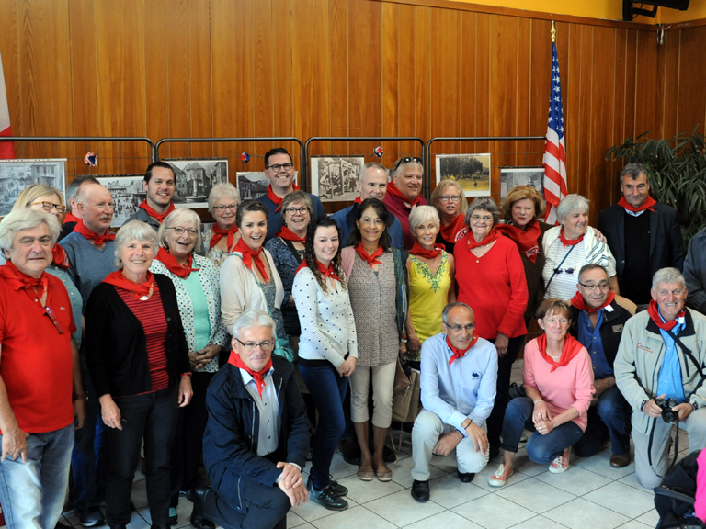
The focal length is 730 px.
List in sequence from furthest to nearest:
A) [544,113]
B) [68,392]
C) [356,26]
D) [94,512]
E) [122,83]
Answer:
[544,113]
[356,26]
[122,83]
[94,512]
[68,392]

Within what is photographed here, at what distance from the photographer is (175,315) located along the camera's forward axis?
354 cm

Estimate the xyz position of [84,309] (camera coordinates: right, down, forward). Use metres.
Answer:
(-1.35, 0.22, 3.58)

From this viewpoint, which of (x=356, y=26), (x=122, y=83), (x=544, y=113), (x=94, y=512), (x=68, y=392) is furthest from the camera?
(x=544, y=113)

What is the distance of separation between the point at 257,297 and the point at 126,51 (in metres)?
2.49

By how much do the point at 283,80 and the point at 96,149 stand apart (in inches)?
66.5

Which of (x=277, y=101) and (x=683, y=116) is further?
(x=683, y=116)

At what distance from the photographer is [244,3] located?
19.0ft

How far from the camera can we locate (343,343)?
4088mm

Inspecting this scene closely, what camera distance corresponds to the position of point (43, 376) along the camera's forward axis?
2981 mm

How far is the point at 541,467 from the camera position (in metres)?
4.75

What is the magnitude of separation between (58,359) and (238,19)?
365 centimetres

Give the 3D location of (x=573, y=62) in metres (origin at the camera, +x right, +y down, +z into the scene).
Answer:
(2.31, -2.12, 7.73)

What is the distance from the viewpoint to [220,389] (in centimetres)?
341

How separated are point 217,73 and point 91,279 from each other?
2.58 m

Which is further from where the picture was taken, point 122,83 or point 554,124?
point 554,124

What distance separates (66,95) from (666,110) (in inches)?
251

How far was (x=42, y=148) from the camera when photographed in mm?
5016

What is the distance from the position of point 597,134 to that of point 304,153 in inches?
142

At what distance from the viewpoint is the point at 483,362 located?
432cm

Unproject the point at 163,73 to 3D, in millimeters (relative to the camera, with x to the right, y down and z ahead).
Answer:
(-1453, -1467, 5488)

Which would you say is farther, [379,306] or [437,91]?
[437,91]

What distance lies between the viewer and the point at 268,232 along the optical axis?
501 centimetres
